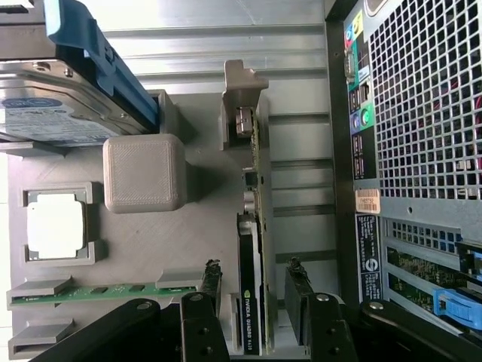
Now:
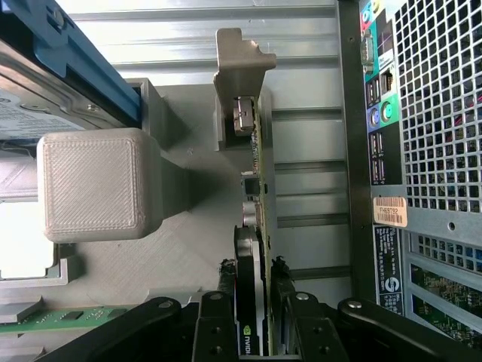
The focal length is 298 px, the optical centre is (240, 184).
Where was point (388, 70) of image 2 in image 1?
[365, 82]
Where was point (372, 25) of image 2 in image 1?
[353, 43]
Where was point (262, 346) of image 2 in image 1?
[259, 307]
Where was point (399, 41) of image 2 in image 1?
[373, 59]
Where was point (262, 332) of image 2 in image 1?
[259, 296]
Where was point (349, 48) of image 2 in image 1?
[335, 62]
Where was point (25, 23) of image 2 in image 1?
[95, 62]
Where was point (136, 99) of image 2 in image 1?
[155, 107]
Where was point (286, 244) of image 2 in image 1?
[281, 231]
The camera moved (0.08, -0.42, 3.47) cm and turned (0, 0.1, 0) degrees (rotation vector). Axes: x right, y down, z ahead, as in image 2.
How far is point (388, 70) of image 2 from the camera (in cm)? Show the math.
In image 1: (365, 82)
Lens distortion: small
Without the rotation = (365, 82) rotated by (0, -0.1, 0) degrees = (364, 82)
Parallax in x = 364 - 388 = -24 px
Pixels from centre = 364 - 240 = 124 px
Depth = (focal length * move right - pixels from centre * move ahead) / parallax = (298 * 0.08 - 124 * 3.47) / (-24) = (23.84 - 430.28) / (-24) = -406.44 / (-24) = 16.9 cm
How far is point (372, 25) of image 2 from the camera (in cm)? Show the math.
In image 1: (353, 43)
Lens distortion: small
Without the rotation = (353, 43) rotated by (0, -0.1, 0) degrees = (352, 43)
Parallax in x = 352 - 372 = -20 px
Pixels from centre = 352 - 240 = 112 px
Depth = (focal length * move right - pixels from centre * move ahead) / parallax = (298 * 0.08 - 112 * 3.47) / (-20) = (23.84 - 388.64) / (-20) = -364.8 / (-20) = 18.2 cm
